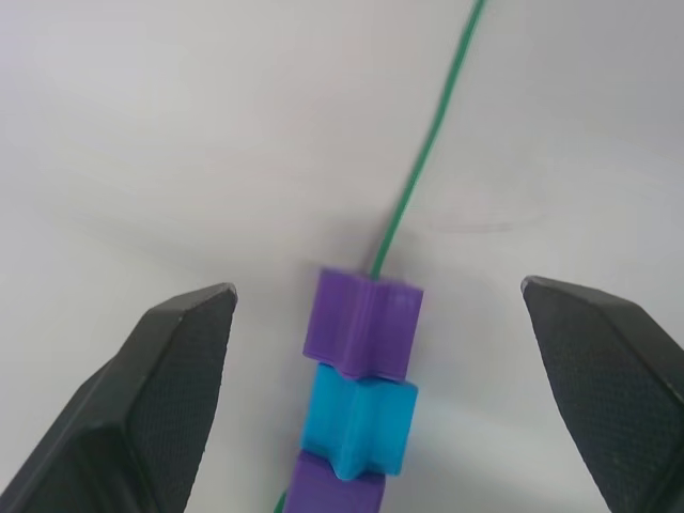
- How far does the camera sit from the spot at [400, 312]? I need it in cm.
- 11.3 cm
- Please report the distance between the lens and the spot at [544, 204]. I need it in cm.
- 12.9 cm
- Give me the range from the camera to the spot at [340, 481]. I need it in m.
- 0.113 m
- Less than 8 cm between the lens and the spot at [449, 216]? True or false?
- false
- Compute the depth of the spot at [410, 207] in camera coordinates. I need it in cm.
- 13.6 cm
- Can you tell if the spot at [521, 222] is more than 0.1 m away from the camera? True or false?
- true
